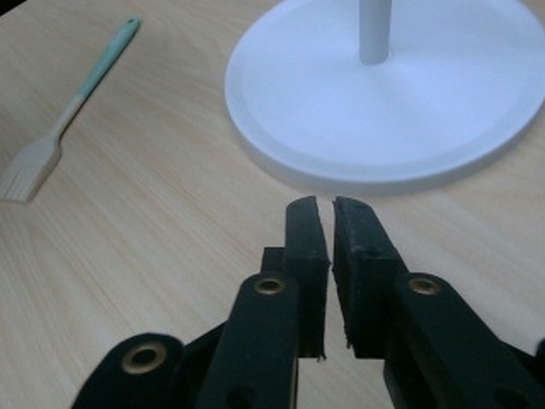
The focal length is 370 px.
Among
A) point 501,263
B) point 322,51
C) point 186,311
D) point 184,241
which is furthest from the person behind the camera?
point 322,51

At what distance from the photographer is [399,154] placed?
0.653 ft

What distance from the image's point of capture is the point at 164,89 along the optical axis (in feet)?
0.963

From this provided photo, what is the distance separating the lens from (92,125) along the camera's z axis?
0.954ft

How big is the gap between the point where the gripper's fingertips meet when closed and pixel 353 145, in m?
0.111

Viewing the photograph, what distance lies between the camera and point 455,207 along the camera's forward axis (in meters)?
0.187

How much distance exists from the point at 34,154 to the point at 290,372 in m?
0.290

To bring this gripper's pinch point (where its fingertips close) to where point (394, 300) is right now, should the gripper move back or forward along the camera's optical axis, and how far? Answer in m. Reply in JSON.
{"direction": "back", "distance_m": 0.041}

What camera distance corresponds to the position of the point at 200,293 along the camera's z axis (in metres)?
0.195

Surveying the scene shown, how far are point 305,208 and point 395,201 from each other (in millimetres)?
109

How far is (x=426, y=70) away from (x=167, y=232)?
188 millimetres

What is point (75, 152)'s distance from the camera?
0.913 ft

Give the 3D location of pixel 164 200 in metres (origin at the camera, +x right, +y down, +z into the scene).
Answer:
(-0.067, -0.003, 0.234)

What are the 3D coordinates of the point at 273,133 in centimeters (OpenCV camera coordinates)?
(0.1, -4.4, 22.9)

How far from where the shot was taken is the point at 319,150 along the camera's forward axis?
0.213 metres

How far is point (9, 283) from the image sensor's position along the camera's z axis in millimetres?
228

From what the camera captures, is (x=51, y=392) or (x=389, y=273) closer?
(x=389, y=273)

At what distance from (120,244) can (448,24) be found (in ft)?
0.844

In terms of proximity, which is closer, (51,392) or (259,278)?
(259,278)

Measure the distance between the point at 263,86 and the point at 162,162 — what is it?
8.5 cm

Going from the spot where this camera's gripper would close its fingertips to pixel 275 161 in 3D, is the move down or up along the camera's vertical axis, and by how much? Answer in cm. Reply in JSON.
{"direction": "up", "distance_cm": 3.2}

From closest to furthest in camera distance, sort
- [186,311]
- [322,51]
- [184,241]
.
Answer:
1. [186,311]
2. [184,241]
3. [322,51]

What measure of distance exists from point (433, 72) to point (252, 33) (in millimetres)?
140

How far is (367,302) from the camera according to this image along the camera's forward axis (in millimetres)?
75

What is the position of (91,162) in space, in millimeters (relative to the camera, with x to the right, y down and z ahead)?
(-128, -30, 269)

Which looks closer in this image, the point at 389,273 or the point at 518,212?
the point at 389,273

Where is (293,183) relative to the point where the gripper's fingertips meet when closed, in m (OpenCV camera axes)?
(-0.003, -0.019, 0.107)
